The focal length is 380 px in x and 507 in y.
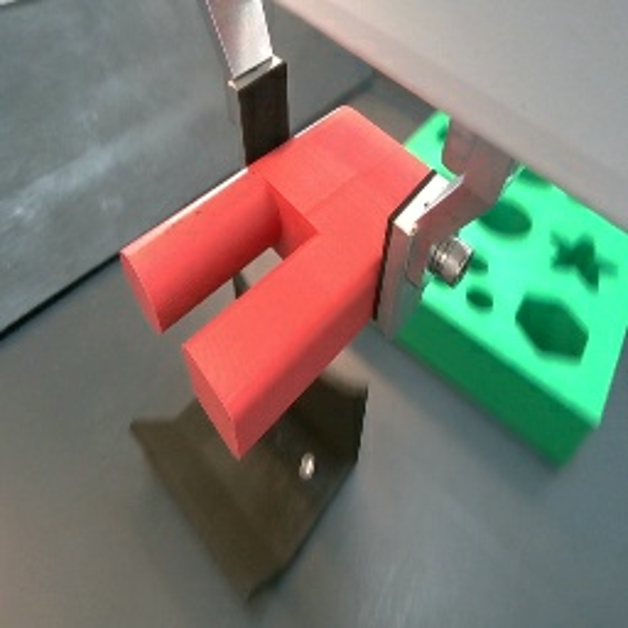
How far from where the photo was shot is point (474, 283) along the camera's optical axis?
30.8 centimetres

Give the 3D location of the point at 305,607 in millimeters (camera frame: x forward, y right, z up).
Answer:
(234, -1, -136)

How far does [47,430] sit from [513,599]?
34.3cm

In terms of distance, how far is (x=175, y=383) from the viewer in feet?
1.046

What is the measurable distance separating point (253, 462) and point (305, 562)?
62 millimetres

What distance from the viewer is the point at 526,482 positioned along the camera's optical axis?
0.274m

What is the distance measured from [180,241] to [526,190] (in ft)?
1.200

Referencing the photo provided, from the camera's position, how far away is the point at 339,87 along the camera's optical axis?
57.1 cm

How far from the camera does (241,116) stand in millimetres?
140

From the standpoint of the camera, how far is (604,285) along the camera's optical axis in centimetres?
30.6

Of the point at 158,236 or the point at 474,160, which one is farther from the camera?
the point at 158,236

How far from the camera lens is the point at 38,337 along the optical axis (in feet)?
1.130

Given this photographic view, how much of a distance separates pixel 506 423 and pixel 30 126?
0.471 metres

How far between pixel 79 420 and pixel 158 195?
200 millimetres

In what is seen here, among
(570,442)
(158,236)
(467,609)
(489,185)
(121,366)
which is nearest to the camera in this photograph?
(489,185)

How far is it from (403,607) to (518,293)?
19.6 cm

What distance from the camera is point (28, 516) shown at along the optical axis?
0.264 m

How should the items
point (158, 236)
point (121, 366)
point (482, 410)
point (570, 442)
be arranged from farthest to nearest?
point (121, 366) > point (482, 410) > point (570, 442) > point (158, 236)

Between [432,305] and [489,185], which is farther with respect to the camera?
[432,305]

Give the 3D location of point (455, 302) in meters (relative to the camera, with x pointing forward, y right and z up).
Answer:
(0.297, 0.115, 0.007)

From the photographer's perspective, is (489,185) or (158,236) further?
(158,236)

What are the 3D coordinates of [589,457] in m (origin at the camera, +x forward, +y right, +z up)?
(0.283, 0.212, -0.081)

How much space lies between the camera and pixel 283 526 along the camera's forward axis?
0.253 meters
